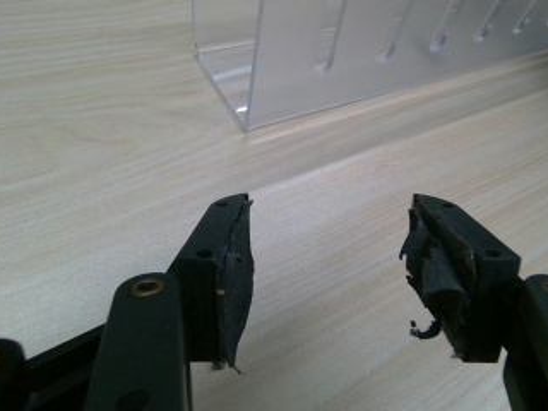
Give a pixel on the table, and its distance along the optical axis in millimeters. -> <65, 129>, 173 millimetres
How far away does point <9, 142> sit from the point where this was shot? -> 165 millimetres
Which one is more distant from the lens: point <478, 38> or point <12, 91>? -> Point <478, 38>
